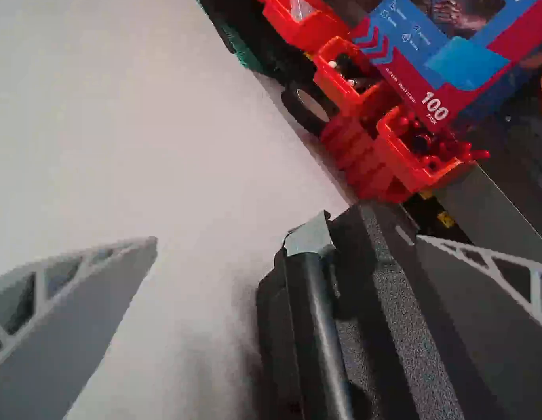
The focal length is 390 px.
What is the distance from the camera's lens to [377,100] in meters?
0.493

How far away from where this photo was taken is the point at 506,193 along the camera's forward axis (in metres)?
0.557

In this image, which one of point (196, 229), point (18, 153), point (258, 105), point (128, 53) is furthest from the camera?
point (258, 105)

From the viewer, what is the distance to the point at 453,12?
0.403m

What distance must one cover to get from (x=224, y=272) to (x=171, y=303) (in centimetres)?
5.6

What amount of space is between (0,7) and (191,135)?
20.1cm

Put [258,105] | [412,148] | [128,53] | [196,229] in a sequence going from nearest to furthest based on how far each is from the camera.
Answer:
[196,229]
[128,53]
[412,148]
[258,105]

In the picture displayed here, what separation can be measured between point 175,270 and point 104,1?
0.352m

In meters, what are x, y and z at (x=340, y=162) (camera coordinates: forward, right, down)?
(0.603, 0.109, -0.072)

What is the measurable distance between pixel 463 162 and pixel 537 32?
0.169 m

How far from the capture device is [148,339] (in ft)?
0.709

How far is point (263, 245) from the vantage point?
34.2 cm

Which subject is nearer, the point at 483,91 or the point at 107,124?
the point at 107,124

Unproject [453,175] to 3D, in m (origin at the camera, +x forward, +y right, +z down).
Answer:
(0.503, 0.247, -0.041)

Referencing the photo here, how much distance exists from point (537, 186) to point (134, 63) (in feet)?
1.879

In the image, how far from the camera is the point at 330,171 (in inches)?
22.62

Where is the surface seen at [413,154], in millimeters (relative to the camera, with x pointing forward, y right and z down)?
(456, 173, -63)

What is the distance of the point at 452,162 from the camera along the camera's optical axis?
0.450 meters

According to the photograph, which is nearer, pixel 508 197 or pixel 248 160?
pixel 248 160

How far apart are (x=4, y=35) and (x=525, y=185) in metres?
0.661

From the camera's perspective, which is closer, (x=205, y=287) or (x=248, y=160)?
(x=205, y=287)

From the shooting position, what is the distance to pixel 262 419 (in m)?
0.233

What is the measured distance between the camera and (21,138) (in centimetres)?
23.1
